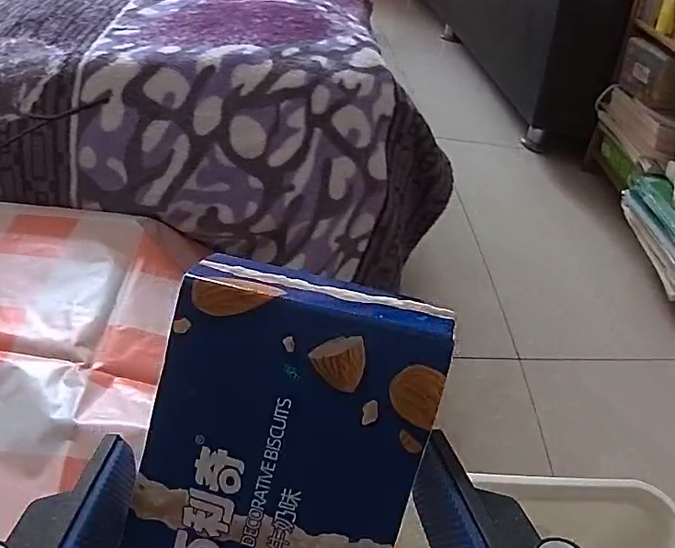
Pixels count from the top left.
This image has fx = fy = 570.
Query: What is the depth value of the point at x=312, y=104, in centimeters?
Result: ~45.8 centimeters
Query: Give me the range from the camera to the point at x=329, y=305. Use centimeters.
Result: ~10.5 centimeters
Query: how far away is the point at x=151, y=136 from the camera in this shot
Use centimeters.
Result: ~44.8 centimeters
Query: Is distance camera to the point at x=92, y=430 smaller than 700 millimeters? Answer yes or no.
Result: yes
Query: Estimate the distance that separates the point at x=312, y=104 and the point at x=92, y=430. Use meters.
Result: ~0.312 meters
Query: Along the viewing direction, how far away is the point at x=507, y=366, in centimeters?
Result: ~71.3 centimeters
